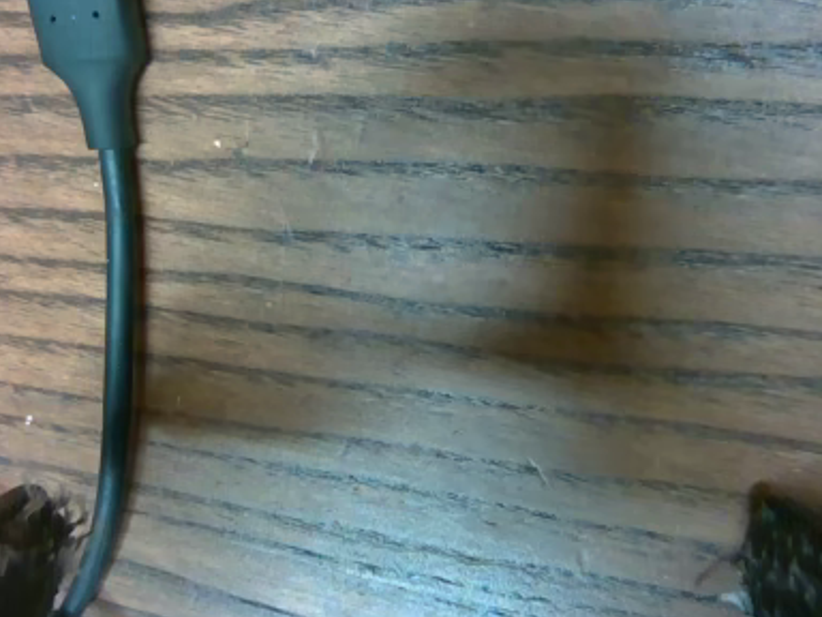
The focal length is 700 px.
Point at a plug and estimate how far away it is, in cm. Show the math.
Location: (69, 28)
Endpoints: (36, 25), (137, 7)
Size in pixels = sqrt((137 - 36)^2 + (25 - 7)^2) = 103 px
Real size: about 1.4 cm
Depth = focal length * real size / size in pixels = 700 * 1.4 / 103 = 9.5 cm
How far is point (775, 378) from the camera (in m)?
0.092
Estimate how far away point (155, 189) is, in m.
0.105
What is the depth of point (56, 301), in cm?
11.2
